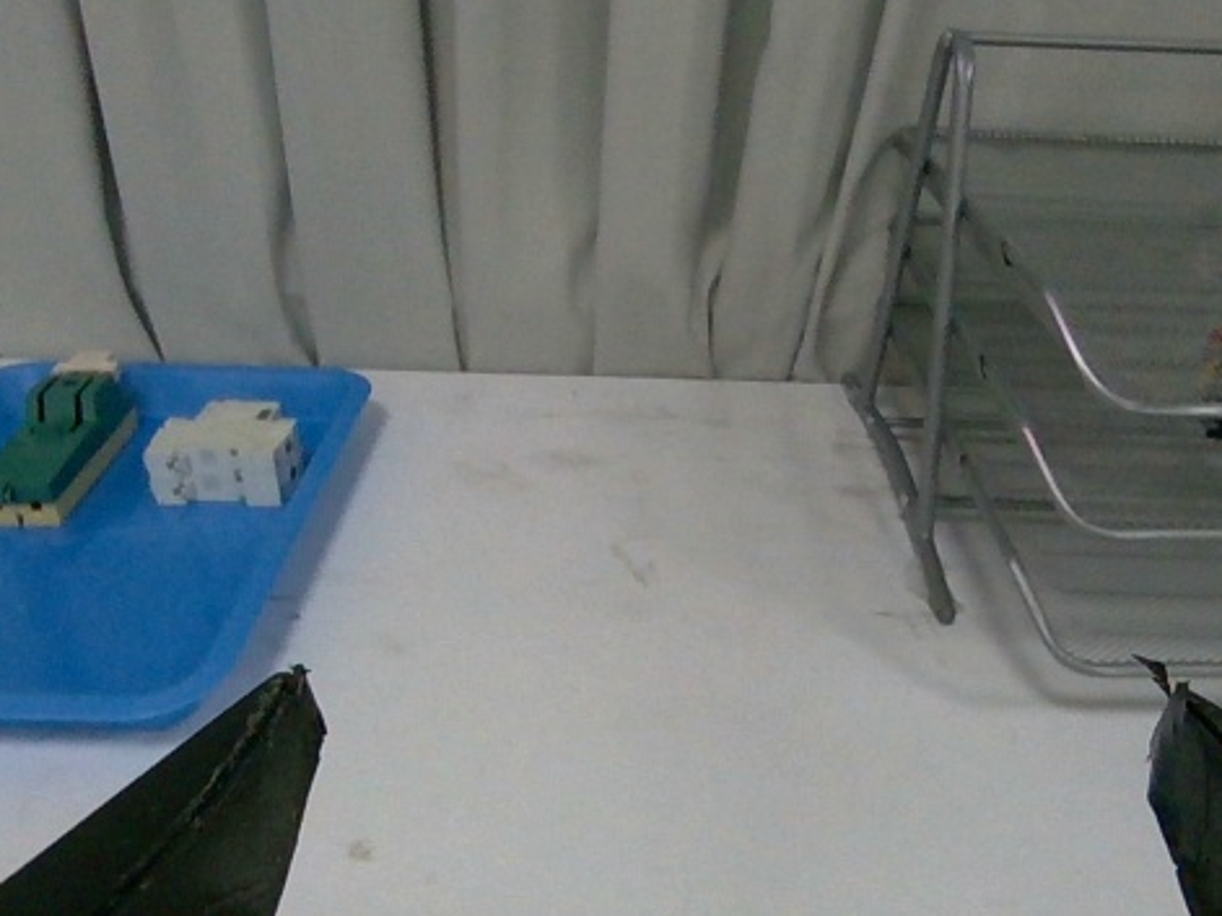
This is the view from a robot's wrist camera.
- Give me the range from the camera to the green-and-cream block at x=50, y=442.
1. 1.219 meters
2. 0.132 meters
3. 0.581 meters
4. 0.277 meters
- 3
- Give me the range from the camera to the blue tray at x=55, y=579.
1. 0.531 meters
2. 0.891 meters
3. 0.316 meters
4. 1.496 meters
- 1
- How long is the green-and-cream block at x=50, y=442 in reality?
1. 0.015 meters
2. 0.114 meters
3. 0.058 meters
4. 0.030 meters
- 2
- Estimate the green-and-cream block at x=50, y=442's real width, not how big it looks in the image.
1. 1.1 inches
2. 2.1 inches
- 2
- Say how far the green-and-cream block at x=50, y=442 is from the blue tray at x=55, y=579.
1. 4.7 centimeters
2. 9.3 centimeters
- 2
